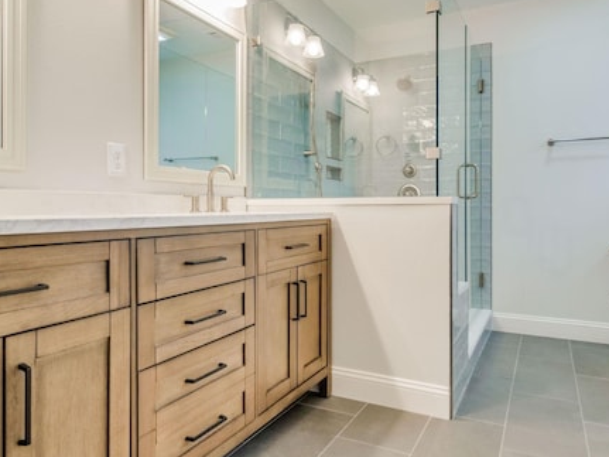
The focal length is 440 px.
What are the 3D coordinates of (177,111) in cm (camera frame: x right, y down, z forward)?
(-55, -52, 196)

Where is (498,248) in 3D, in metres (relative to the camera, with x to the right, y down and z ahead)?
(1.44, 0.15, 3.14)

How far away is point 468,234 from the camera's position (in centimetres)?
271

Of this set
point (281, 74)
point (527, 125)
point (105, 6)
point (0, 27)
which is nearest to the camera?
point (0, 27)

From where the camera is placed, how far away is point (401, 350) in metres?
1.93

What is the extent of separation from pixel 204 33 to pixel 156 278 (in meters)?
1.41

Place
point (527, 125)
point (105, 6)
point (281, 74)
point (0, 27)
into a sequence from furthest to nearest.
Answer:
point (527, 125), point (281, 74), point (105, 6), point (0, 27)

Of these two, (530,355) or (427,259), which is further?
(530,355)

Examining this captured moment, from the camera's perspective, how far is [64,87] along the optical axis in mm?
1513

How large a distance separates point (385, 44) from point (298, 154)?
2.73ft

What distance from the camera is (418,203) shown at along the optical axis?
1.87m

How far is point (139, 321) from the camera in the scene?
44.2 inches

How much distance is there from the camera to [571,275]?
2.91m

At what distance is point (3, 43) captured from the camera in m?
1.36

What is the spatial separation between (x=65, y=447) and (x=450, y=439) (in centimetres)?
131

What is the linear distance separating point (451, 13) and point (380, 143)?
0.81m

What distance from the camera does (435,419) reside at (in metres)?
1.82

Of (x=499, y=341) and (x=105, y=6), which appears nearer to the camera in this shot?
(x=105, y=6)

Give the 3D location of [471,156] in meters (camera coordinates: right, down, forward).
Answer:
(1.17, -0.50, 2.97)

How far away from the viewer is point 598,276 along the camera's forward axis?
2840 millimetres

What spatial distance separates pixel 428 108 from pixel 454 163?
14.9 inches

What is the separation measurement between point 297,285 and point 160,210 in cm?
64
